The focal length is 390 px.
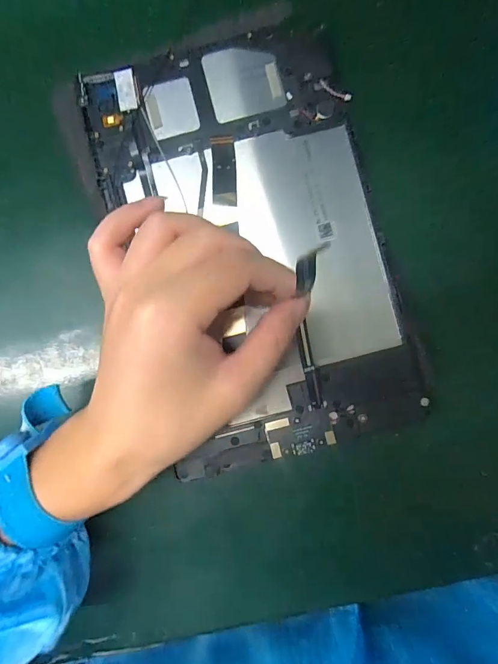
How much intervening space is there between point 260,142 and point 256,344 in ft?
0.413

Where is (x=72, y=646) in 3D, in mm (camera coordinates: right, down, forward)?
(-104, 185, 233)

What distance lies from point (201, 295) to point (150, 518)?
6.46 inches

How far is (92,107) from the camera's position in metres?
0.230

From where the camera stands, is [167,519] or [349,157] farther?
[167,519]

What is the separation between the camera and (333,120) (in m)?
0.226

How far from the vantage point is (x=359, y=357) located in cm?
22.4

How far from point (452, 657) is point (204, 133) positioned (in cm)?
31.9

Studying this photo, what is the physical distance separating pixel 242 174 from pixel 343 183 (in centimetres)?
5.8

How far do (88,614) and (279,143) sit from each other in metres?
0.302

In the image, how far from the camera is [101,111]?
0.230 metres

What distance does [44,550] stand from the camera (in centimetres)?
18.8

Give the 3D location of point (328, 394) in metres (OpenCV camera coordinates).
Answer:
(0.045, 0.036, 0.224)

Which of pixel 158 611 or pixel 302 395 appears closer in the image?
pixel 302 395

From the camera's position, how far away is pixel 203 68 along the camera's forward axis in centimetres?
23.1

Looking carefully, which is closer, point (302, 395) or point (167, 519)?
point (302, 395)

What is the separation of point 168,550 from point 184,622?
48mm

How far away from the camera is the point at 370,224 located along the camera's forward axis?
8.84 inches

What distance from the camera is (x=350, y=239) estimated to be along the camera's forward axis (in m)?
0.227

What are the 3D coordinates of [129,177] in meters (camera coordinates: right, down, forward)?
(-0.070, -0.090, 0.230)

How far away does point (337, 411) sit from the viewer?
0.223m
